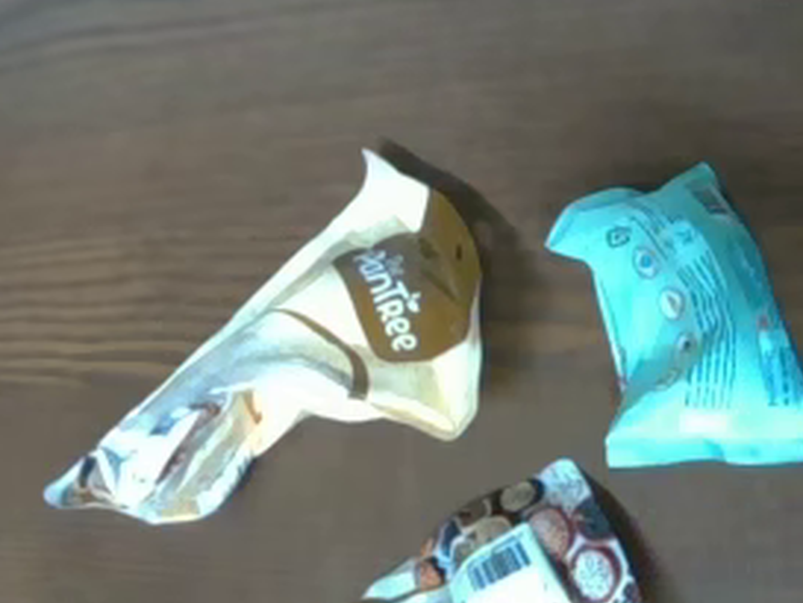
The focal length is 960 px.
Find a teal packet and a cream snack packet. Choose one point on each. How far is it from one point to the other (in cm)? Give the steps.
Teal packet: pixel (716, 392), depth ≈ 33.5 cm
Cream snack packet: pixel (345, 345), depth ≈ 37.8 cm
Gap across the image ≈ 13.2 cm
Depth gap = 37.8 − 33.5 = 4.3 cm
Straight-line distance = √(gap across the image² + depth gap²) = √(13.2² + 4.3²) = 13.9 cm
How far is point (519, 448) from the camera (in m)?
0.391
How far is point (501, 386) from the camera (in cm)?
40.2
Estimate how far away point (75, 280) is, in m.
0.499
